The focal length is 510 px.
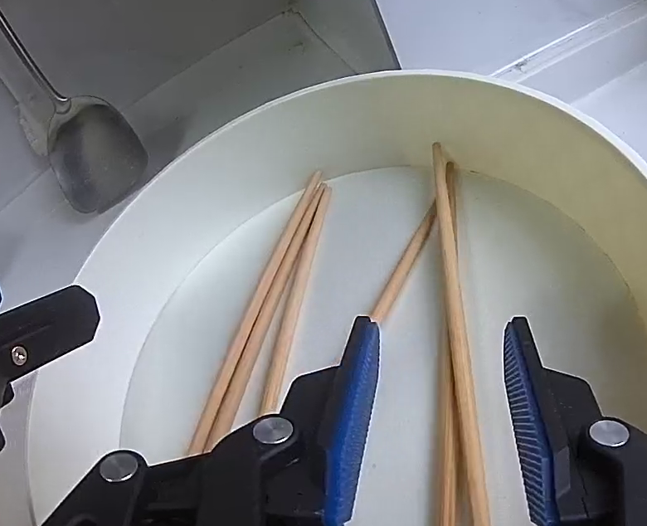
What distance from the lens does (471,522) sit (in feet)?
0.520

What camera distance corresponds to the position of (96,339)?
0.259 meters

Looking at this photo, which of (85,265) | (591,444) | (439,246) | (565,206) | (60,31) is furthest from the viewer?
(60,31)

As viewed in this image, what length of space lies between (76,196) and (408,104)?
326 mm

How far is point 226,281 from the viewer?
0.925 ft

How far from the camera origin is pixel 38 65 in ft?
1.343

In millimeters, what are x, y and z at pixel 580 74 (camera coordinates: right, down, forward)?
(153, -115, 267)

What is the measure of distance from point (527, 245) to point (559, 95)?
123 millimetres

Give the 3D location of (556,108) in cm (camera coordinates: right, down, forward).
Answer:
(8.9, -6.0, 17.7)

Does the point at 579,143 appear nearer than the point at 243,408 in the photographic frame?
Yes

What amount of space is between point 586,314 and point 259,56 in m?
0.401

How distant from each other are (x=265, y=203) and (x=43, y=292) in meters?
0.265

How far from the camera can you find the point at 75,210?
0.480 m

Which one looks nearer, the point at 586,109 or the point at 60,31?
the point at 586,109

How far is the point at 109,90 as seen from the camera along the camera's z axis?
454 mm

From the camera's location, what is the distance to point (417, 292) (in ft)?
0.741

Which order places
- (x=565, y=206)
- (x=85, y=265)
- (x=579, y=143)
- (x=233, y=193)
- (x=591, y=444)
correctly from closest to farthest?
(x=591, y=444) → (x=579, y=143) → (x=565, y=206) → (x=85, y=265) → (x=233, y=193)

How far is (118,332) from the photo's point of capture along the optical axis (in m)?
0.271

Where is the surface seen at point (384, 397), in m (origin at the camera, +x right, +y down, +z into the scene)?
(0.023, 0.056, 0.205)

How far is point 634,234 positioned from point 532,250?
53 mm

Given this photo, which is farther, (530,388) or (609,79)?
(609,79)

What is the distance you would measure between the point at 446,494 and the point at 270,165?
19.5cm

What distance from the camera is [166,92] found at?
470 millimetres
